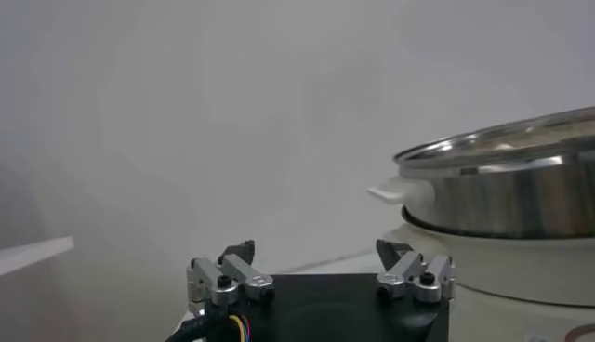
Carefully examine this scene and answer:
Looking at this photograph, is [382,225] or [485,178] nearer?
[485,178]

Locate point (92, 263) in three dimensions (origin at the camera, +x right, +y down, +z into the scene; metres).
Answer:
(-0.453, 0.195, 0.659)

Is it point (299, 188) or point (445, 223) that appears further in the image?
point (299, 188)

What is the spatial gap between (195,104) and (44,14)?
34.1 cm

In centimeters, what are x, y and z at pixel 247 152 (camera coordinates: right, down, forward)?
(-11.1, -4.4, 64.7)

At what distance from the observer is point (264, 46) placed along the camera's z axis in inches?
24.70

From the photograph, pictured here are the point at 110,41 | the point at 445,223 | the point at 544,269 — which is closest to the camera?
the point at 544,269

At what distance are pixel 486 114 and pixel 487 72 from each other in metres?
0.090

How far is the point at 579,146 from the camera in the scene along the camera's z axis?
209 millimetres

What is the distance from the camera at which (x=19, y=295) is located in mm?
660

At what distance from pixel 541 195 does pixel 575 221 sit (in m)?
0.027

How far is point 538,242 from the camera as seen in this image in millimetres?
230

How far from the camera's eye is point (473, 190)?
255 millimetres

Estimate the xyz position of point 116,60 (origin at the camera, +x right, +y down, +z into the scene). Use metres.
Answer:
(-0.375, -0.231, 0.618)

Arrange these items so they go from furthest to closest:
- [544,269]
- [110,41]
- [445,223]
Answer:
[110,41], [445,223], [544,269]

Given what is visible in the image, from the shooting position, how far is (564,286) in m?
0.231

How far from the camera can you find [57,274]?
0.659 meters

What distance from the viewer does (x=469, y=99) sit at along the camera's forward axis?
25.68 inches

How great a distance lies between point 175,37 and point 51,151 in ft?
1.151

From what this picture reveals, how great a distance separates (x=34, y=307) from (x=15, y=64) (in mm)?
515

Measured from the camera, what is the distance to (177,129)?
637 mm

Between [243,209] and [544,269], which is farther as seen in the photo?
[243,209]
